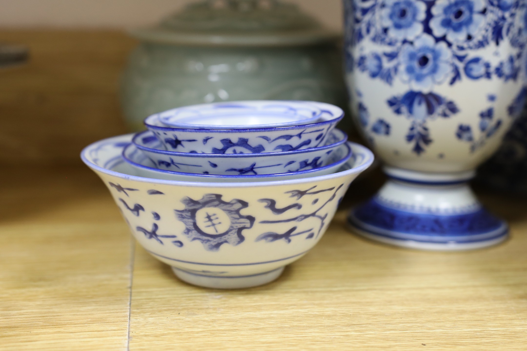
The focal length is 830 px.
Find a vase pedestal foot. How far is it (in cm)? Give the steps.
Pixel: (427, 218)
Edge pixels: (351, 210), (506, 224)
Apparent span = sqrt((506 - 351)^2 + (224 - 210)^2) = 156 px
Real span ≈ 9.8 cm
Depth = focal length * real span / apparent span = 830 * 9.8 / 156 = 52.1 cm
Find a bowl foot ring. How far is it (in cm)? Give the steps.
Pixel: (228, 279)
Edge pixels: (176, 275), (277, 277)
Apparent span = sqrt((277 - 176)^2 + (277 - 275)^2) = 101 px
Real span ≈ 5.4 cm
Depth = focal length * real span / apparent span = 830 * 5.4 / 101 = 44.4 cm
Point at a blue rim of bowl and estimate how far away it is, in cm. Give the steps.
Pixel: (224, 184)
Edge pixels: (83, 161), (367, 168)
Apparent span = sqrt((367 - 83)^2 + (168 - 161)^2) = 284 px
Real span ≈ 13.9 cm
Depth = focal length * real span / apparent span = 830 * 13.9 / 284 = 40.6 cm
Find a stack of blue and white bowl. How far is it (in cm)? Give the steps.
Pixel: (231, 185)
Edge pixels: (115, 198), (370, 164)
Apparent span = sqrt((370 - 115)^2 + (198 - 164)^2) = 257 px
Real span ≈ 13.0 cm
Depth = focal length * real span / apparent span = 830 * 13.0 / 257 = 42.0 cm
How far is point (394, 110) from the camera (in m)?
0.499
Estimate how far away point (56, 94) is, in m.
0.659
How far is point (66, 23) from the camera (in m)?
0.667
